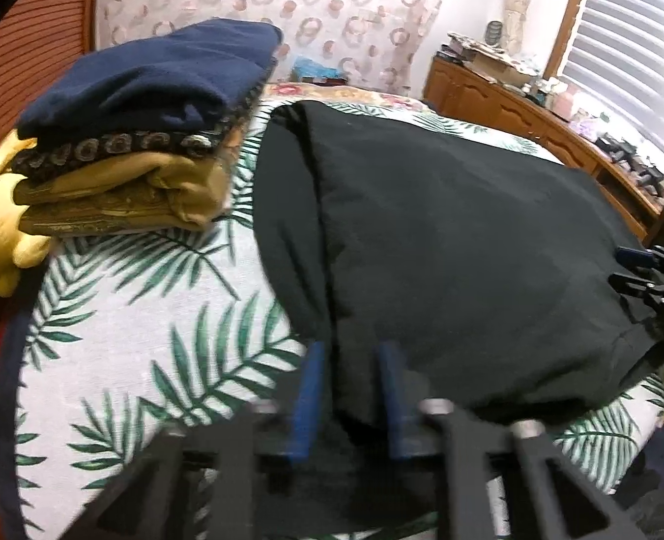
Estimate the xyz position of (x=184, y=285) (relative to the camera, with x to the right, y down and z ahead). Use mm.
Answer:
(-77, 8, 144)

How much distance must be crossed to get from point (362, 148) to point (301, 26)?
190.5cm

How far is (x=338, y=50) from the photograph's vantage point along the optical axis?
1627 mm

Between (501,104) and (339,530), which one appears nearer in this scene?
(339,530)

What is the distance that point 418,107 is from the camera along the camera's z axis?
129.3cm

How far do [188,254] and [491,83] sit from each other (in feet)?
6.32

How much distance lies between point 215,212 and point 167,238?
0.115 ft

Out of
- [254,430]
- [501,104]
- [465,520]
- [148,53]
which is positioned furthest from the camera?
[501,104]

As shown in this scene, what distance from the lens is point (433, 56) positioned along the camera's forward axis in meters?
1.77

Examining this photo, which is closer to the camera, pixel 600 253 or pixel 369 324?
pixel 369 324

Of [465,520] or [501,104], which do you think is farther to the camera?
[501,104]

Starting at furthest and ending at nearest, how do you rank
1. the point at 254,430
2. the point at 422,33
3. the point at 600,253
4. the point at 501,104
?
the point at 422,33 → the point at 501,104 → the point at 600,253 → the point at 254,430

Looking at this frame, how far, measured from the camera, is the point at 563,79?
1214 mm

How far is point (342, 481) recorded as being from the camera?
9.4 cm

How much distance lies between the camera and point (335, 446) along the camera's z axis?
0.10 meters

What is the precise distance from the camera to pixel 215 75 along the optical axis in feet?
0.45

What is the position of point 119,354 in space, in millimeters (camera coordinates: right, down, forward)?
(-100, 39, 112)

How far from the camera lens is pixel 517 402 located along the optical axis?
11.3cm

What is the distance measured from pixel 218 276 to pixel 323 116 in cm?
19.5

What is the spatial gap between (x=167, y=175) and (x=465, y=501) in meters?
0.17

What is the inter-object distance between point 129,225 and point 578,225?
39.5 centimetres

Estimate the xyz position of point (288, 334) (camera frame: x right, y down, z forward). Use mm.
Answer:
(-20, 29, 136)

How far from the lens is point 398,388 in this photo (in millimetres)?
88
